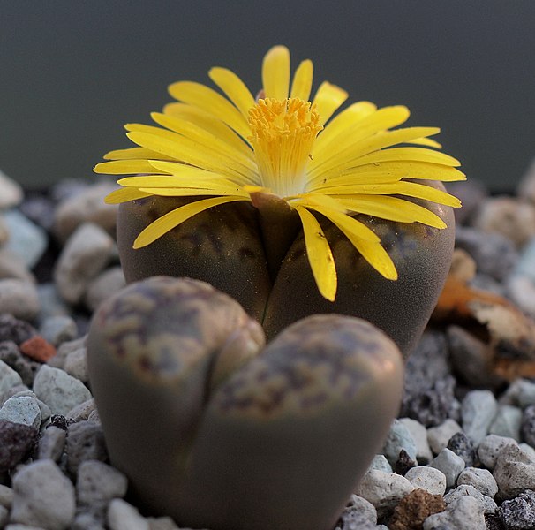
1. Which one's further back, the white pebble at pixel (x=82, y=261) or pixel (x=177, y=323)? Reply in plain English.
The white pebble at pixel (x=82, y=261) is further away.
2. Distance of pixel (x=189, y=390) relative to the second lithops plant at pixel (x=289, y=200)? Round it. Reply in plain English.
That's roughly 2 cm.
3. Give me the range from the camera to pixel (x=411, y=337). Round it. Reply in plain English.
The depth is 11 cm.
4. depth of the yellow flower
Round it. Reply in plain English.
Close to 11 cm.
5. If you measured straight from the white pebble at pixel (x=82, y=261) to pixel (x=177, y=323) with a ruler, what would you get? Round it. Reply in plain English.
Best guess: 6 cm.
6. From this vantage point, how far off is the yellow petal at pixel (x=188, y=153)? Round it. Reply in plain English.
11 cm from the camera.
